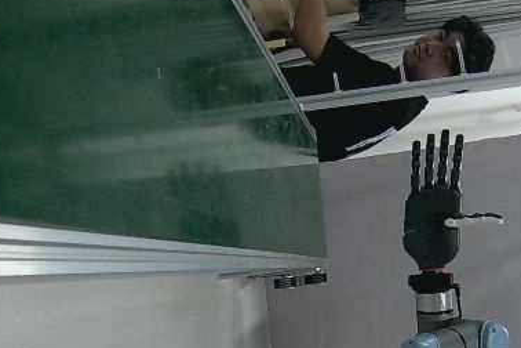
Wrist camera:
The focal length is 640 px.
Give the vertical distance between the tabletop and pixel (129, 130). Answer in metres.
0.206 meters.
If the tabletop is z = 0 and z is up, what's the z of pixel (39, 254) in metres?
0.203 meters.
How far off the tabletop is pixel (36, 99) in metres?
0.207 meters.
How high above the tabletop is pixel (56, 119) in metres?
0.207 meters.
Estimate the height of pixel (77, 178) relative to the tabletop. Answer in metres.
0.206 meters.
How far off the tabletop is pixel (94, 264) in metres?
0.203 meters.
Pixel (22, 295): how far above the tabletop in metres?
0.000 meters.
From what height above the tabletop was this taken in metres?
0.334 meters.
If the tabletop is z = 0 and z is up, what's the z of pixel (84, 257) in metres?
0.203 meters.
